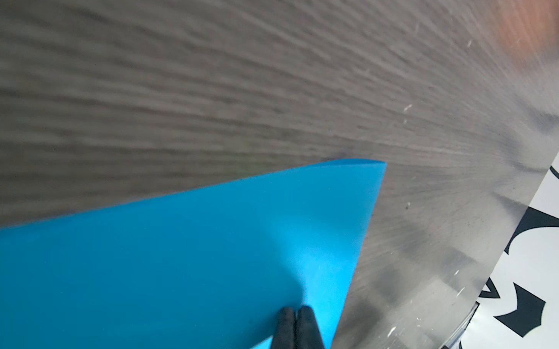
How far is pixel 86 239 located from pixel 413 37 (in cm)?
9.8

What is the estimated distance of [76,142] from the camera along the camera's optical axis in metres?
0.042

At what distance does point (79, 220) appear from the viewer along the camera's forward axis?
0.149ft

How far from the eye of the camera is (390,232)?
12.7 centimetres

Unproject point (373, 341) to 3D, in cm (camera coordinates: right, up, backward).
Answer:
(7.0, -11.5, -18.3)

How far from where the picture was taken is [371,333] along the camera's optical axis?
172mm

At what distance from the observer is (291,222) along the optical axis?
7.6cm

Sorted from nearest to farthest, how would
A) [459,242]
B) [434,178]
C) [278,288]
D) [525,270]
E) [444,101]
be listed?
[278,288]
[444,101]
[434,178]
[459,242]
[525,270]

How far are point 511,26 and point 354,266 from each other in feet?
0.440

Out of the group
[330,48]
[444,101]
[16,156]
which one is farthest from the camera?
[444,101]

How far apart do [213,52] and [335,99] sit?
1.40 inches

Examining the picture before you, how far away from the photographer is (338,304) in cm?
11.3

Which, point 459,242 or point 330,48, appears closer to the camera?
point 330,48

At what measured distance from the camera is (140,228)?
0.051m

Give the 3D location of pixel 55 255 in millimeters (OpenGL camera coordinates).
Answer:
(-37, -13, -45)

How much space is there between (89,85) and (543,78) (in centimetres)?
29.4

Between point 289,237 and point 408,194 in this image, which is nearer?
point 289,237

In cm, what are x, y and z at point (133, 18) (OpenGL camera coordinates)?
(-2.2, 2.2, -4.0)

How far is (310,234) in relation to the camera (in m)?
0.083

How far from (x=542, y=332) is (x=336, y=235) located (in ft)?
2.504

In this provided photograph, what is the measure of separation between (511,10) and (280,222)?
5.60 inches

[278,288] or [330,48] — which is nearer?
[330,48]

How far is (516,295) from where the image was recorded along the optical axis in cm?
55.5
